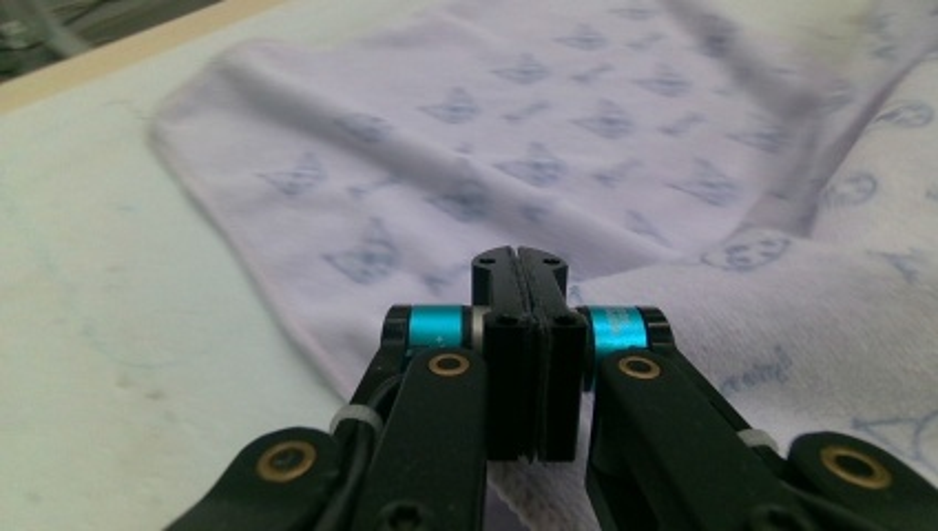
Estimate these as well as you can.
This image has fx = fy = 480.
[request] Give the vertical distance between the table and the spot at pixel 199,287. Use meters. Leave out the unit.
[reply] 0.00
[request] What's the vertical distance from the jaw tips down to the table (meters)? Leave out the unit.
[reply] 0.06
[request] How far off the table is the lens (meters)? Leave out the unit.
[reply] 0.16
